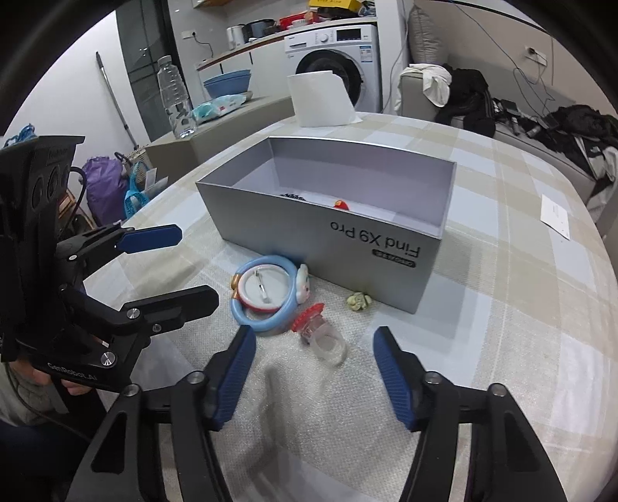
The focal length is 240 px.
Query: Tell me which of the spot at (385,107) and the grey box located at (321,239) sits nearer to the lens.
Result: the grey box located at (321,239)
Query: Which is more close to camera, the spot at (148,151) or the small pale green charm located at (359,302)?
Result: the small pale green charm located at (359,302)
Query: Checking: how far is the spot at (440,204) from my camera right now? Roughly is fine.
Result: about 7 inches
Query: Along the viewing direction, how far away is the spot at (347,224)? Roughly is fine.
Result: about 5 inches
